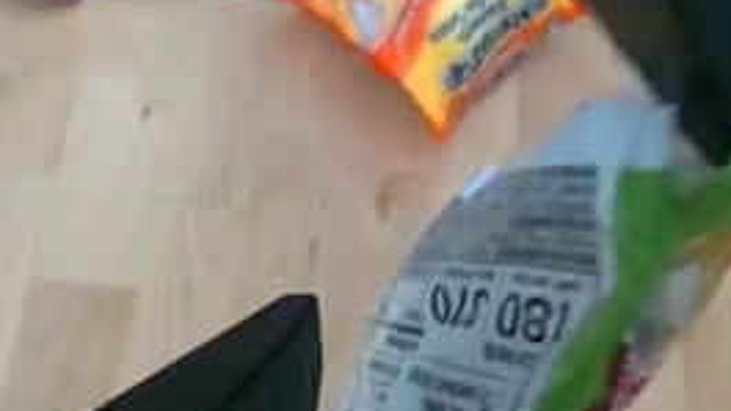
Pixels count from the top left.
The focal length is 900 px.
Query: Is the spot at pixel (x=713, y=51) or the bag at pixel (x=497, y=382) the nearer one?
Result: spot at pixel (x=713, y=51)
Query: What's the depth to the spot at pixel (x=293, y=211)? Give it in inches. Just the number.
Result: 18
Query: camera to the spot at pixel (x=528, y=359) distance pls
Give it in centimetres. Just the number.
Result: 11
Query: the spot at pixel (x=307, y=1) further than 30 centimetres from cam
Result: yes
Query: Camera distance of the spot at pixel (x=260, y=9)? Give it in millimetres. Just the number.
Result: 502
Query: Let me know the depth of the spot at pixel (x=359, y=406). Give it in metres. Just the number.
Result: 0.13
